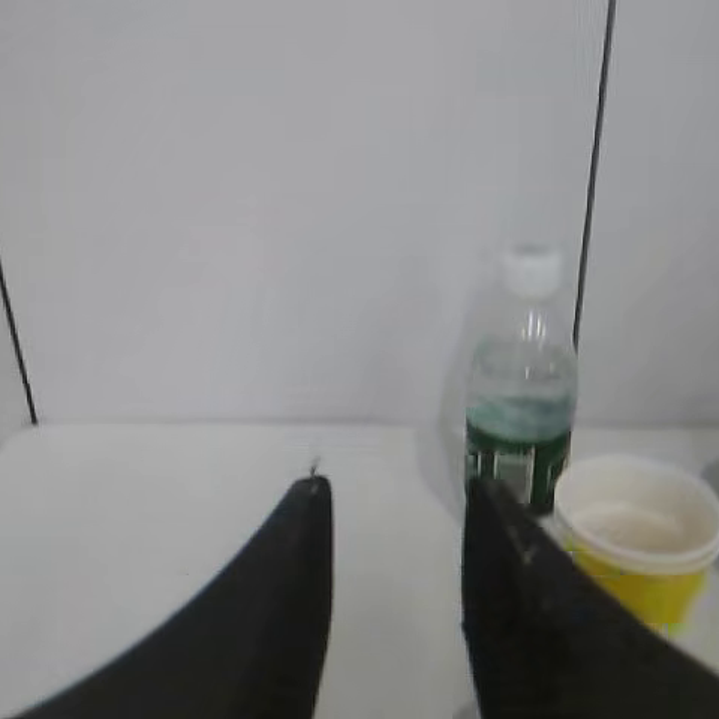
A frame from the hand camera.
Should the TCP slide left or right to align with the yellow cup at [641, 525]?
Right.
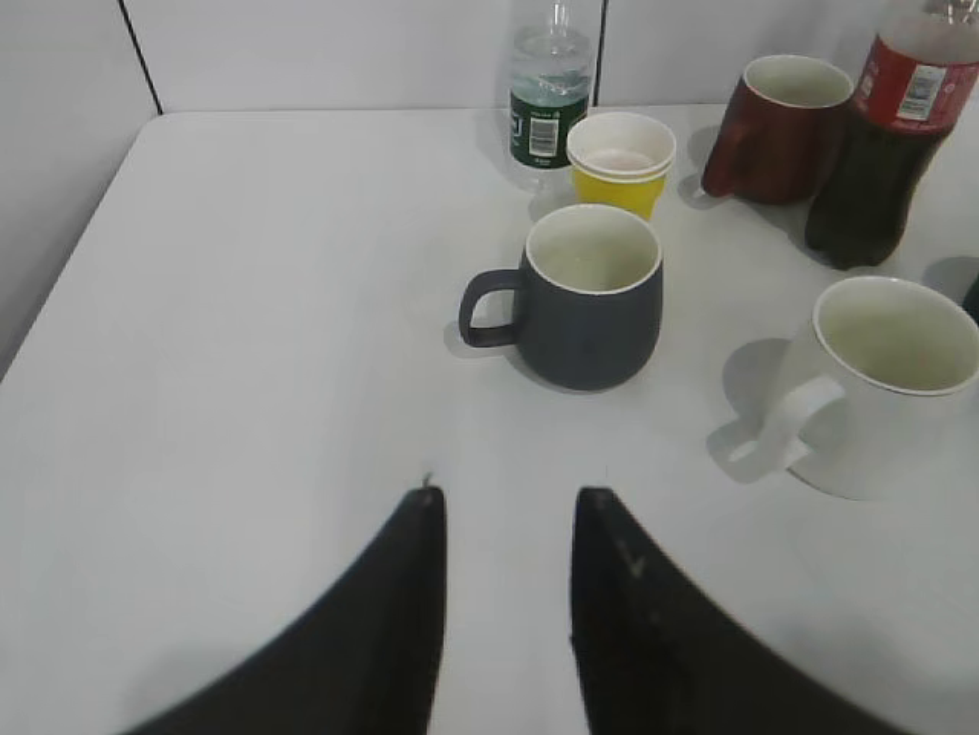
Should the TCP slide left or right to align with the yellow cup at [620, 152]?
Right.
